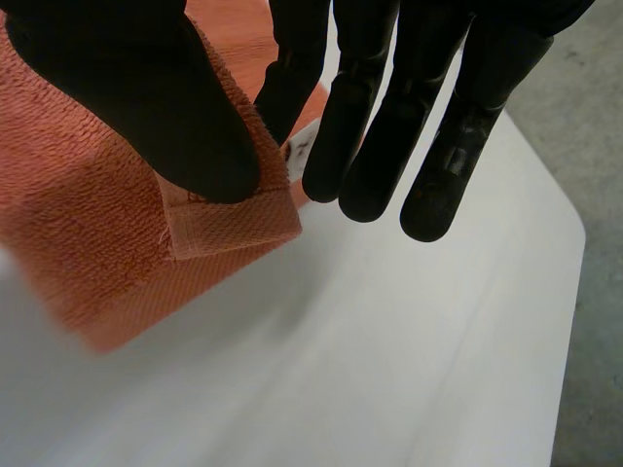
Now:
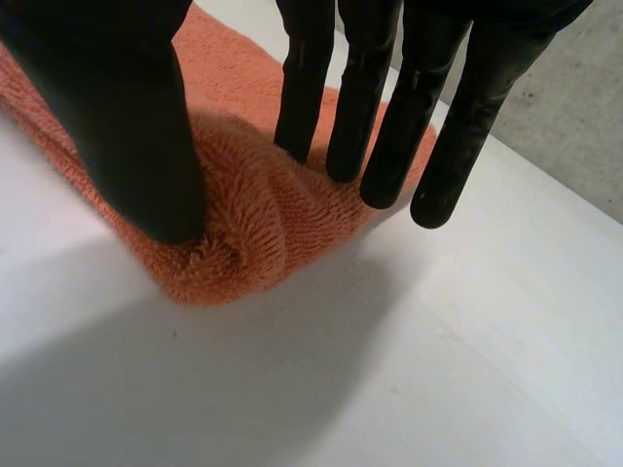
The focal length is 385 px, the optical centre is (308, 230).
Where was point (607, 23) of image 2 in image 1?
out of view
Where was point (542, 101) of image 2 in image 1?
out of view
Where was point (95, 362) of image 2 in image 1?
out of view
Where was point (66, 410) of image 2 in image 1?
out of view
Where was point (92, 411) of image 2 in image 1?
out of view
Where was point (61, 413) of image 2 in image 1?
out of view
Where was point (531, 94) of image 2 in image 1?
out of view
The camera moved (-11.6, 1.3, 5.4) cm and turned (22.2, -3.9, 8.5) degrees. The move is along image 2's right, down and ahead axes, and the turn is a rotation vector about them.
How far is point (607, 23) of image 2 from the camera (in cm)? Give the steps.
In image 1: out of view, so can't triangulate
Depth by eye ≈ 51.2 cm
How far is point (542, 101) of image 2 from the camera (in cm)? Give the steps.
In image 1: out of view, so can't triangulate
Depth by eye ≈ 57.5 cm
